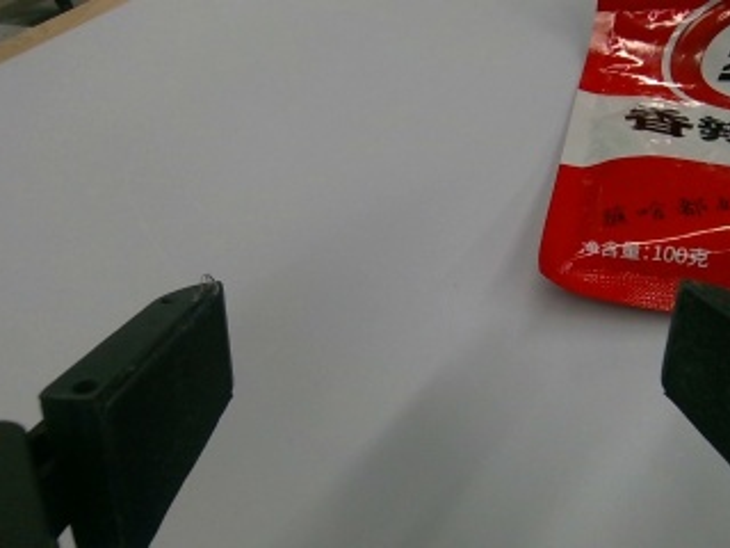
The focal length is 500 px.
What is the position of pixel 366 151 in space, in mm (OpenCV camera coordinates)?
(1, -56, 228)

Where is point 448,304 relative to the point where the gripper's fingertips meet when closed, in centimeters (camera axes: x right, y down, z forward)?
(1.4, 0.3, 6.2)

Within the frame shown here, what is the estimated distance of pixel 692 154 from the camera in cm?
17.9

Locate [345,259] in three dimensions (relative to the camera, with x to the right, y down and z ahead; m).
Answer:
(-0.007, -0.006, 0.194)

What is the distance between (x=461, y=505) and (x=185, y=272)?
13.6 centimetres

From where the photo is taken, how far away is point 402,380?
0.527ft

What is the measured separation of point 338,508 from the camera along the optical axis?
0.142 metres

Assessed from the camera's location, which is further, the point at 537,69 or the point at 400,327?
the point at 537,69

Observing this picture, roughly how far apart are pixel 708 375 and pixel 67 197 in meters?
0.263

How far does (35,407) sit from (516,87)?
0.792ft

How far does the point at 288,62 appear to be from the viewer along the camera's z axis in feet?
0.928

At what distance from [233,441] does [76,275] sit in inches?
4.27

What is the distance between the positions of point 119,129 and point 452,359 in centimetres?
21.9

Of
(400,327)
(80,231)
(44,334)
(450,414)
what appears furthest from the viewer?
(80,231)

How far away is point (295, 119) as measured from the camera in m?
0.250

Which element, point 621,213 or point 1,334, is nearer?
point 621,213

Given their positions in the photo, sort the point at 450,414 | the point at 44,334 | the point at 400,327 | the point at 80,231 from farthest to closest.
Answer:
the point at 80,231, the point at 44,334, the point at 400,327, the point at 450,414

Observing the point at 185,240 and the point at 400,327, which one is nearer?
the point at 400,327

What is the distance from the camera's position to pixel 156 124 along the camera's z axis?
26.7 centimetres

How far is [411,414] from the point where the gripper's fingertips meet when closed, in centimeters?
5.5

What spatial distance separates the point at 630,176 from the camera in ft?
0.573

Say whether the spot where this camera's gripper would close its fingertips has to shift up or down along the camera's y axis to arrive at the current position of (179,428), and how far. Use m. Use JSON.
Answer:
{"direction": "down", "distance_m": 0.017}

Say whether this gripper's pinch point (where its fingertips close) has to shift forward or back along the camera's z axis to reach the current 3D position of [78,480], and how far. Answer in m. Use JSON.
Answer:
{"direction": "back", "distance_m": 0.049}

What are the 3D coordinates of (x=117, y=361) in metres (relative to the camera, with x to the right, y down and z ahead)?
(-0.034, 0.012, 0.069)

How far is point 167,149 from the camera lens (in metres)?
0.252

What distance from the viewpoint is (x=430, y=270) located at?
184mm

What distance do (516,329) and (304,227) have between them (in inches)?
3.74
